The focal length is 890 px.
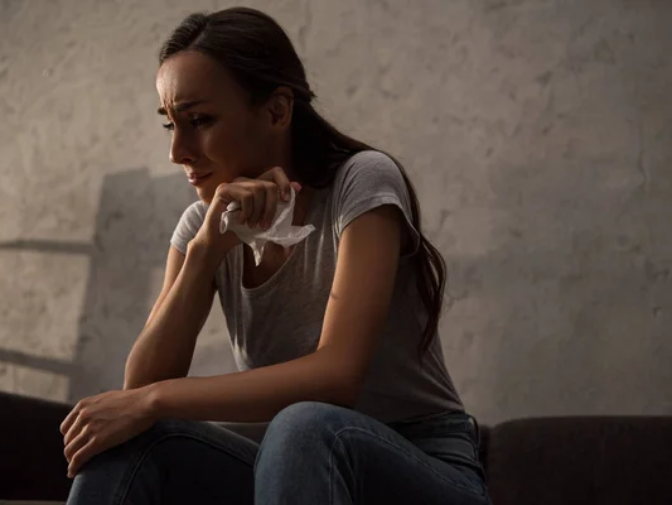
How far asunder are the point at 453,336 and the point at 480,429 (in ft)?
1.15

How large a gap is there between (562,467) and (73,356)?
4.58 feet

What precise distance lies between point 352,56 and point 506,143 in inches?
17.8

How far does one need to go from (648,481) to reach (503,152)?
83 cm

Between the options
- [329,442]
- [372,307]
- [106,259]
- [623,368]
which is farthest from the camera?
[106,259]

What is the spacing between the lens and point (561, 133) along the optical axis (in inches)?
77.6

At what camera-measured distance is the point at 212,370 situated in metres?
2.22

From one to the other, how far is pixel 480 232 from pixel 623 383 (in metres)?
0.44

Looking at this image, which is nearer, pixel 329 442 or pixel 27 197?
pixel 329 442

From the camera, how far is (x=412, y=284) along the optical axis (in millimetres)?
1223

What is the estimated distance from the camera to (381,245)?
1116 millimetres

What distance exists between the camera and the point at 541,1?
2022 millimetres

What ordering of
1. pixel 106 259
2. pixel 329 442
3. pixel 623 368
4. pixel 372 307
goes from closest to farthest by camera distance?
pixel 329 442, pixel 372 307, pixel 623 368, pixel 106 259

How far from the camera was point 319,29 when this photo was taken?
7.34 ft

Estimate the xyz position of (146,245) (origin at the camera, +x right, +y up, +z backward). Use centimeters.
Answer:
(-50, 2, -236)

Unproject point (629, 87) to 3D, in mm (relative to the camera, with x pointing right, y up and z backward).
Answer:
(639, 358, -1937)

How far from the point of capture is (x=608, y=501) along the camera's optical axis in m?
1.46

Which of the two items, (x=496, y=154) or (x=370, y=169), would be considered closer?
(x=370, y=169)

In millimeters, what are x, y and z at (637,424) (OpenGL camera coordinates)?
(518, -296, -1531)

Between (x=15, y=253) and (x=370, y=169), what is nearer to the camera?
(x=370, y=169)

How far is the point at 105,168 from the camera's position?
2.44m

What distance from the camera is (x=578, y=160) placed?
76.7 inches

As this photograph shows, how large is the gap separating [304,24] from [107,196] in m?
0.71
